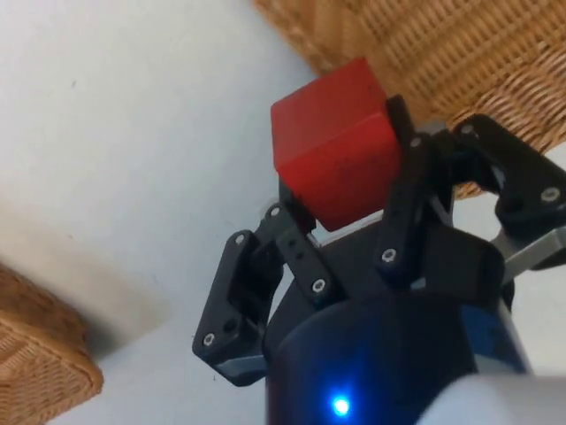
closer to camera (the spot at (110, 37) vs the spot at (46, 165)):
The spot at (110, 37)
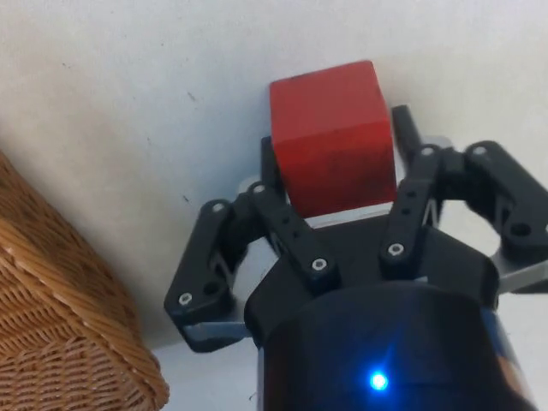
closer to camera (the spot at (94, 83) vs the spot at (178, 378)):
The spot at (94, 83)
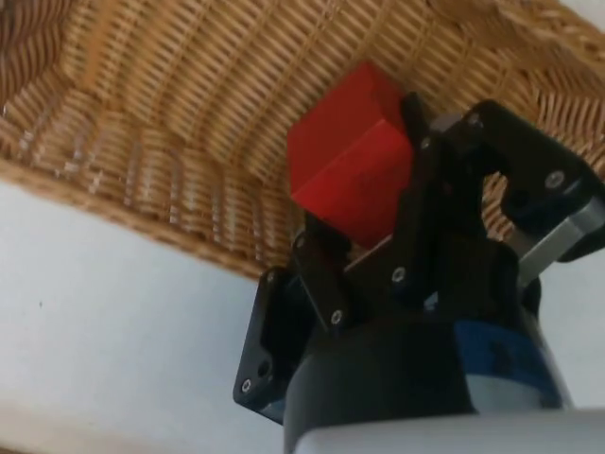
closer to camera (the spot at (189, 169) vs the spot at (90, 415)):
The spot at (189, 169)
